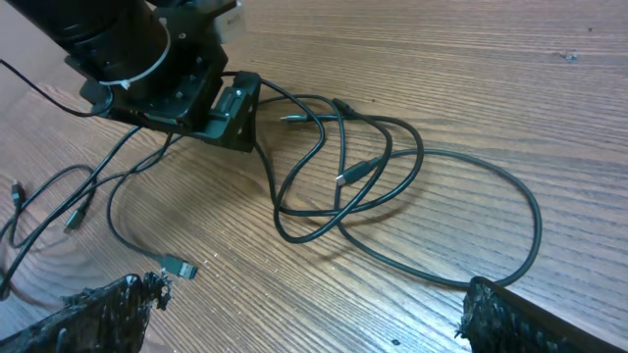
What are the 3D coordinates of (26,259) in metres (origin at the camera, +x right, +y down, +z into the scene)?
(-0.343, 0.102, 0.379)

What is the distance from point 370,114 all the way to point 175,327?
0.26 metres

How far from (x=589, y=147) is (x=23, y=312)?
543 millimetres

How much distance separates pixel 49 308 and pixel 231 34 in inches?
13.03

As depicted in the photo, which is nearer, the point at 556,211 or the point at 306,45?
the point at 556,211

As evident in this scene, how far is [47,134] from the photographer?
54.1cm

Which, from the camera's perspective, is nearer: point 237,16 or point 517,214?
point 517,214

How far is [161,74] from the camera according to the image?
0.21m

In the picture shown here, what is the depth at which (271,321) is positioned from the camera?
24.0cm

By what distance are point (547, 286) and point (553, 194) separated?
66 mm

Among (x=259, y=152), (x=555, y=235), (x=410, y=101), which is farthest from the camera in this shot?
(x=259, y=152)

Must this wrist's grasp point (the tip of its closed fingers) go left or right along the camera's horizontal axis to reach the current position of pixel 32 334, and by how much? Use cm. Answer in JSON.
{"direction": "left", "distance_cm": 5.1}

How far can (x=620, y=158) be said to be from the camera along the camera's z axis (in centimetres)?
21.8

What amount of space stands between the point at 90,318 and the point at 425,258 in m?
0.21

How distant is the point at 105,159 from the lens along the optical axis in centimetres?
43.2

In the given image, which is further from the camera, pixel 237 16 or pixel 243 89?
pixel 237 16

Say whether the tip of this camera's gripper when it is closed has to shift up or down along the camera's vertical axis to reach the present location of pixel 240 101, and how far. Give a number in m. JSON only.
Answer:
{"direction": "up", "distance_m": 0.090}

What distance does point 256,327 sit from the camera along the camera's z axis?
0.790 ft

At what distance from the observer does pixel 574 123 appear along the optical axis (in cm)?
24.1

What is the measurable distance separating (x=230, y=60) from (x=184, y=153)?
167 mm

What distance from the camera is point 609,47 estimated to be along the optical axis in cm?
26.6

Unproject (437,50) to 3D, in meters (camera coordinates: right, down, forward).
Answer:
(0.132, -0.130, 0.332)

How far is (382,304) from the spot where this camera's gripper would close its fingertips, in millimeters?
145

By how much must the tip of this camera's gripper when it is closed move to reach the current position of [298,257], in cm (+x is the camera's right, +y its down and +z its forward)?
(-1.0, 3.3, 16.5)

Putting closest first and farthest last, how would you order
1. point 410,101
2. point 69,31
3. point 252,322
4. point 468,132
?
point 69,31 → point 252,322 → point 468,132 → point 410,101

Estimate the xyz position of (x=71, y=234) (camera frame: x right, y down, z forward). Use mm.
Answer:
(-286, 72, 376)

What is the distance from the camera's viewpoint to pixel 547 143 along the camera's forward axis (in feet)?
0.79
